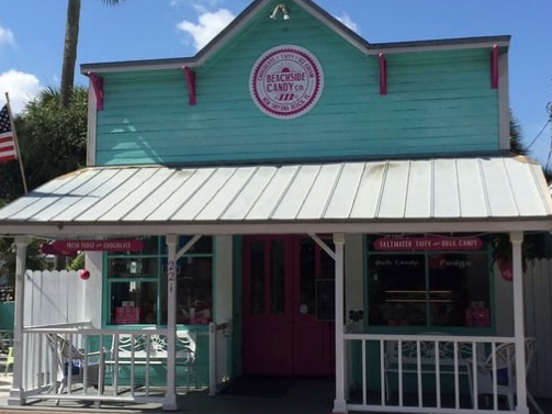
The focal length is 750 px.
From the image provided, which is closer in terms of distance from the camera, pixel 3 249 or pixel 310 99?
pixel 310 99

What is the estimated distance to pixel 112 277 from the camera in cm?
1176

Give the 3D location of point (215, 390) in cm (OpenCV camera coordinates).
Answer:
(-84, 257, 1064)

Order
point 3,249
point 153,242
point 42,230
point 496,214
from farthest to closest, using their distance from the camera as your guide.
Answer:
1. point 3,249
2. point 153,242
3. point 42,230
4. point 496,214

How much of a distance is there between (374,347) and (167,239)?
3.41 metres

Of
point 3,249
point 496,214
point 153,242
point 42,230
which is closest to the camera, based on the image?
point 496,214

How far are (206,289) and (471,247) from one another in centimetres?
426

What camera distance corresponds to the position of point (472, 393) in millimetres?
9075

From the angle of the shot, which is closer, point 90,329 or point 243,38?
point 90,329

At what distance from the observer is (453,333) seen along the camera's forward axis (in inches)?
410

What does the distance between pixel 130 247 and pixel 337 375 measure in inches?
130

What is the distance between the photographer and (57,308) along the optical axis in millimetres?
11967

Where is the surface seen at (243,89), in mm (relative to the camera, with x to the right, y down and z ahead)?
(-512, -1835, 11723)

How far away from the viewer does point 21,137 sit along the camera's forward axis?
22.8 metres

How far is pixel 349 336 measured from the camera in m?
9.01

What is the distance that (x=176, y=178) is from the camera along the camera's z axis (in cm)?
1118

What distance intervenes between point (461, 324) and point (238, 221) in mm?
3699

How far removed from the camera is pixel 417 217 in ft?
27.7

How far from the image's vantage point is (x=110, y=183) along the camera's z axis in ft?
36.8

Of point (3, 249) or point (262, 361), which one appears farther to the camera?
point (3, 249)

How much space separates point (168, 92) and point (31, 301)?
381cm

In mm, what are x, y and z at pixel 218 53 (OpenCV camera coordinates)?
(-893, -2412, 11785)

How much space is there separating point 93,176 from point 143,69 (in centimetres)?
186
